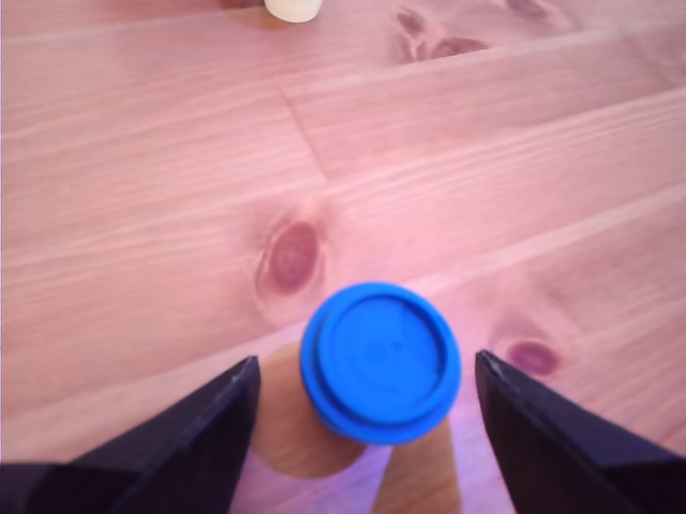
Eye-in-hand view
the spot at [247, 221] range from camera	16.1cm
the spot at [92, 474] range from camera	6.2cm
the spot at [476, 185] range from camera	18.6cm
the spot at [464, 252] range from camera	17.1cm
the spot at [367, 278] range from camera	15.9cm
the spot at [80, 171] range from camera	15.7cm
